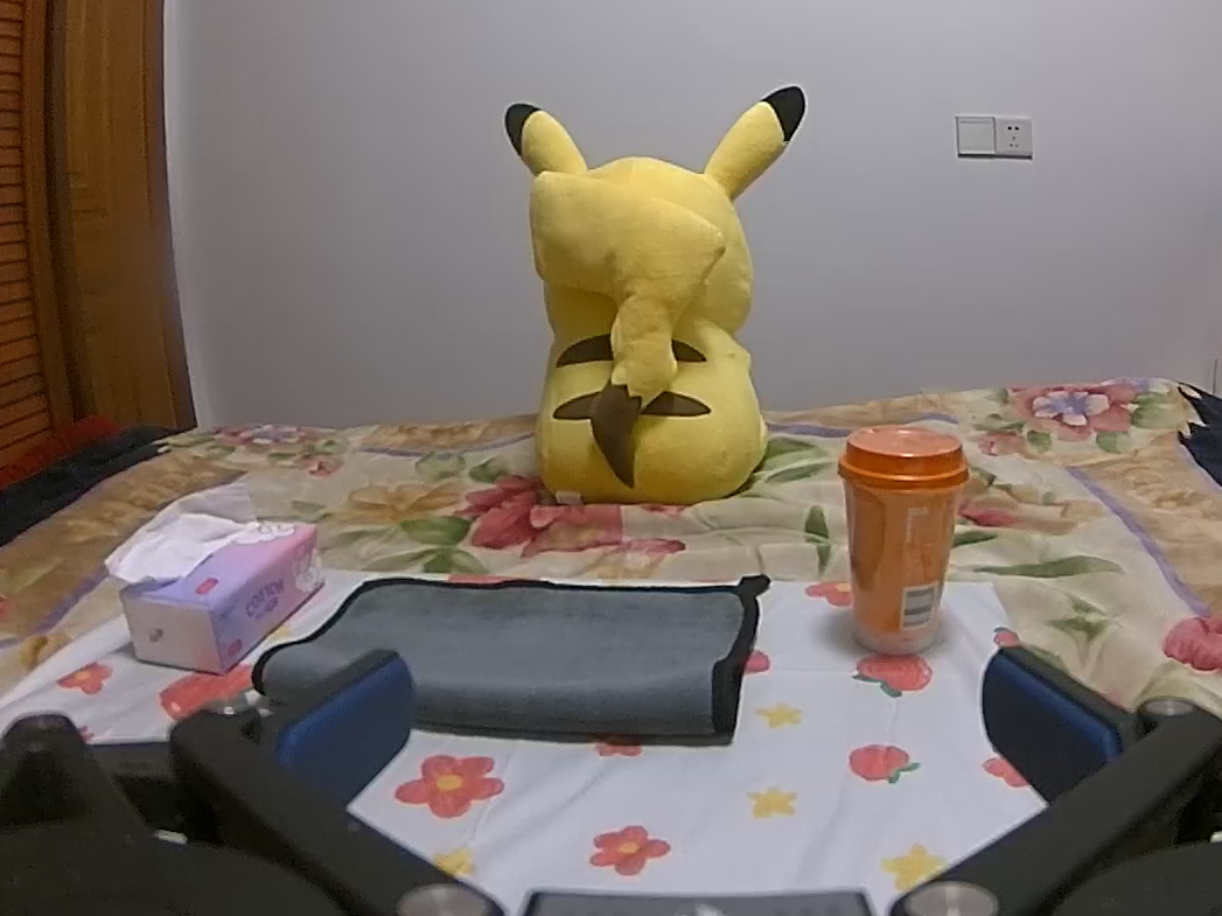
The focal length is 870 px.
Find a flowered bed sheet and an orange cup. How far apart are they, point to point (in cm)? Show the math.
Flowered bed sheet: pixel (1103, 543), depth ≈ 72.9 cm
Orange cup: pixel (902, 474), depth ≈ 51.4 cm
Gap in the image plane ≈ 25.4 cm
Depth gap = 72.9 − 51.4 = 21.5 cm
Total distance = √(gap in the image plane² + depth gap²) = √(25.4² + 21.5²) = 33.3 cm
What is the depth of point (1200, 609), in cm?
60.4
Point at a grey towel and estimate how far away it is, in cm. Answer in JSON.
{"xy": [507, 658], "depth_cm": 53.5}
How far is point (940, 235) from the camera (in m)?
1.815
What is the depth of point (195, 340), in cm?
197.9
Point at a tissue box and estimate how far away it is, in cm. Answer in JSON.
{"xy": [202, 622], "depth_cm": 51.2}
